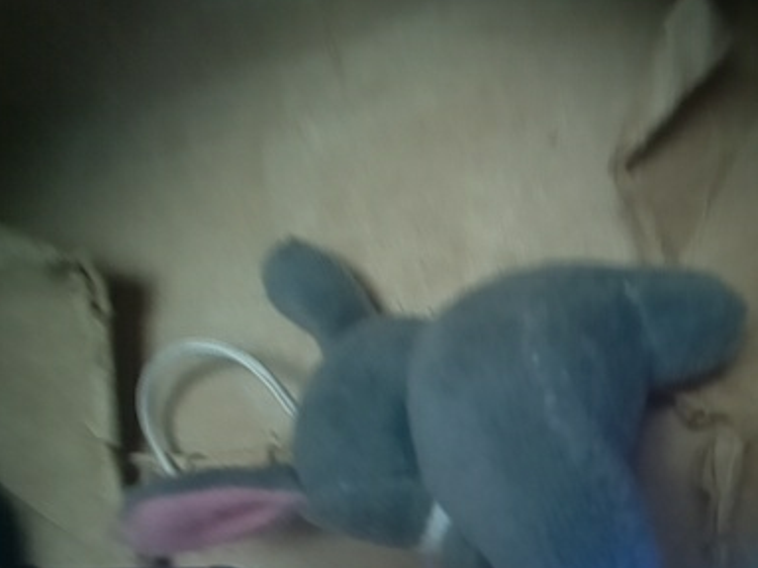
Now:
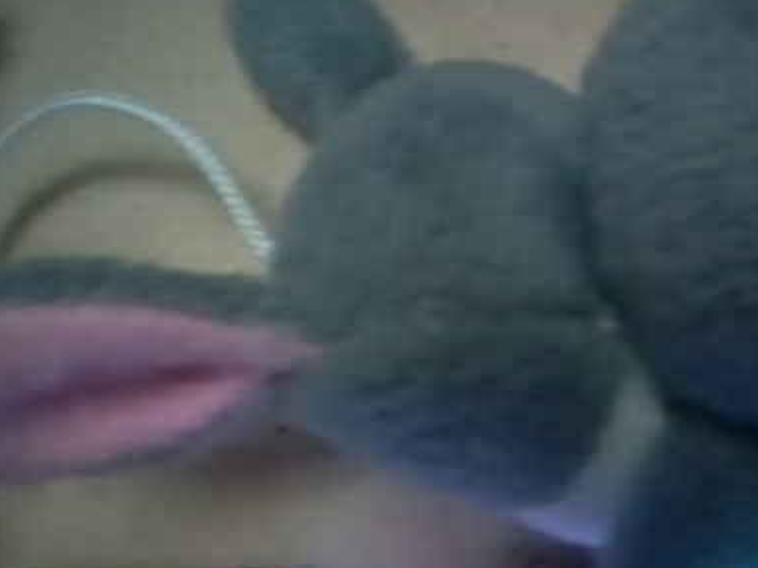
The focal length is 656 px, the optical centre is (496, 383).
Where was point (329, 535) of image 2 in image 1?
[347, 556]
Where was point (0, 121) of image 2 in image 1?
[158, 337]
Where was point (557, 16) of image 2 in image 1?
[459, 242]
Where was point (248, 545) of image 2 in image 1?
[305, 562]
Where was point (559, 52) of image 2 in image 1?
[461, 265]
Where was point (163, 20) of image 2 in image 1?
[237, 272]
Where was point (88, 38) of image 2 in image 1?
[198, 285]
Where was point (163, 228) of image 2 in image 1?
[249, 393]
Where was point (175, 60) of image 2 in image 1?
[246, 295]
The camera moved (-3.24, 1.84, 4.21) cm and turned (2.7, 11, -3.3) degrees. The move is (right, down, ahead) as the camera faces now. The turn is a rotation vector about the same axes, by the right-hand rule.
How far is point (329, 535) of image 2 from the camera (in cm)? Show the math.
Same point in image 1: (347, 556)
Lens distortion: small
Without the rotation = (347, 556) rotated by (-2.7, -11, 3.3) degrees = (192, 589)
Shift in x = 192 - 329 = -137 px
Pixels from centre = 192 - 496 = -304 px
Depth = (focal length * move right - pixels from centre * move ahead) / shift = (656 * (-3.24) - (-304) * 4.21) / (-137) = (-2125.44 - (-1279.84)) / (-137) = -845.6 / (-137) = 6.2 cm
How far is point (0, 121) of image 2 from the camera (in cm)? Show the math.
Same point in image 1: (158, 337)
Lens distortion: too large to triangulate
Depth by eye ~ 6.0 cm
